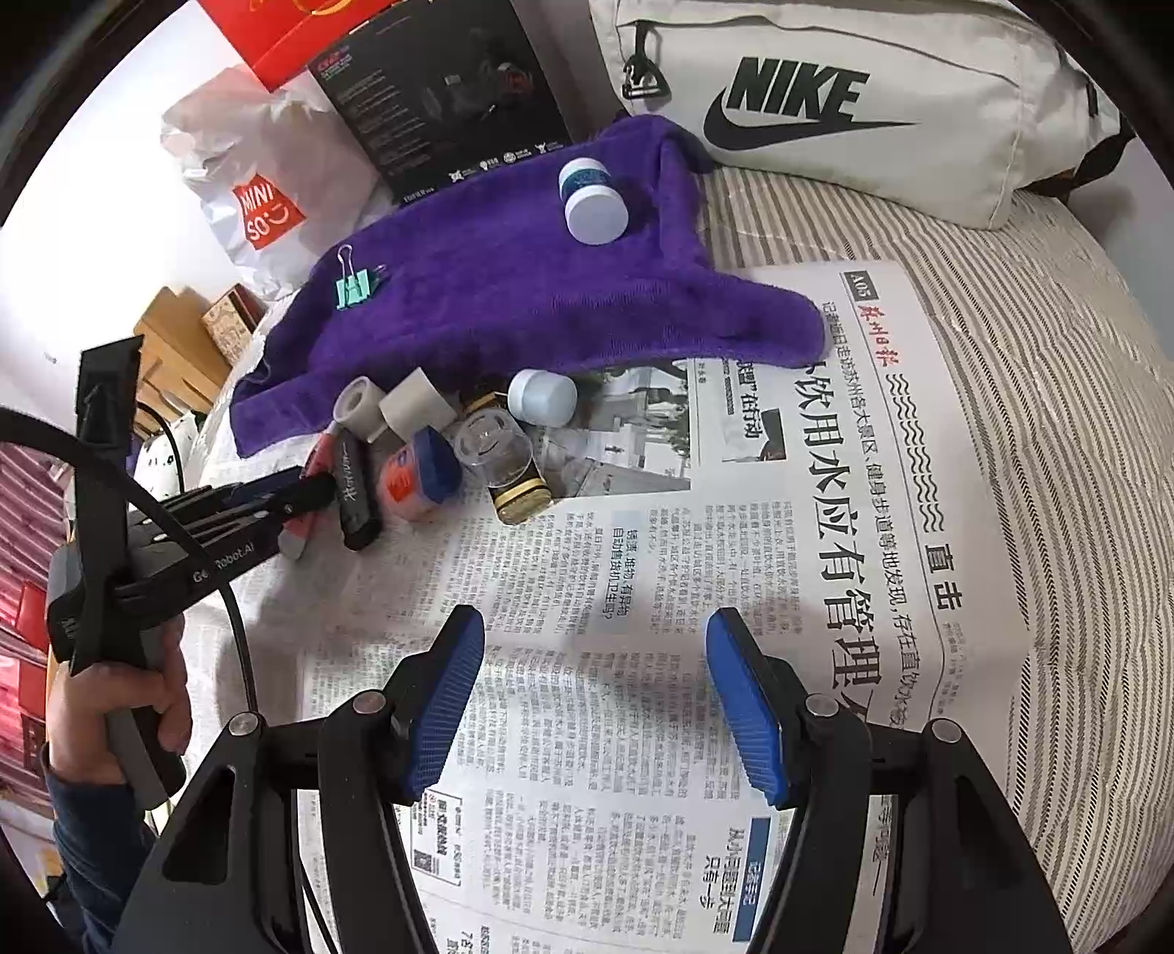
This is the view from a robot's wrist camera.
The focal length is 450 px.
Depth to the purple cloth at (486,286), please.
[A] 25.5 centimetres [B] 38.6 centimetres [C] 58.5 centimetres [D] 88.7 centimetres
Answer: A
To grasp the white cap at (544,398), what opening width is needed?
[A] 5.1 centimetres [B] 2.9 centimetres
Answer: B
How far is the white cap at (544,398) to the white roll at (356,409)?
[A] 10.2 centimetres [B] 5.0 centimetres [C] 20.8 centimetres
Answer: A
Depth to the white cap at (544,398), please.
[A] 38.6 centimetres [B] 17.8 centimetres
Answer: B
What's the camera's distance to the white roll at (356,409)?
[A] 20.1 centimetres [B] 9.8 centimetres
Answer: A
